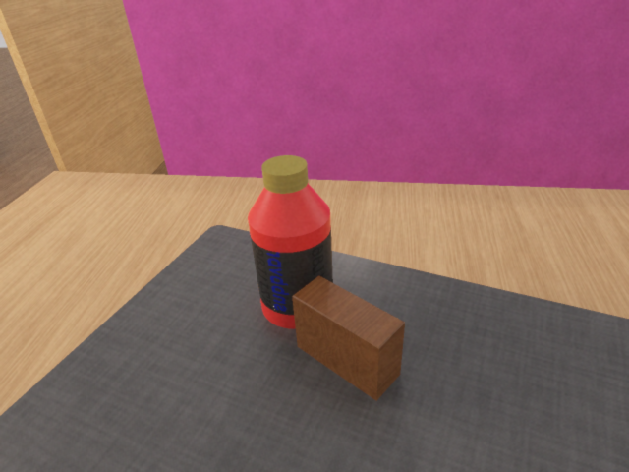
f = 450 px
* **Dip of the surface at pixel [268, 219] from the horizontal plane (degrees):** 56
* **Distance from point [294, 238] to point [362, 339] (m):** 0.078
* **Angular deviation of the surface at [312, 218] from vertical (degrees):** 34
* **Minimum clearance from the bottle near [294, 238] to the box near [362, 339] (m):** 0.004
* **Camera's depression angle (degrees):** 35
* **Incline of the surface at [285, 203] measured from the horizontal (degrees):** 56
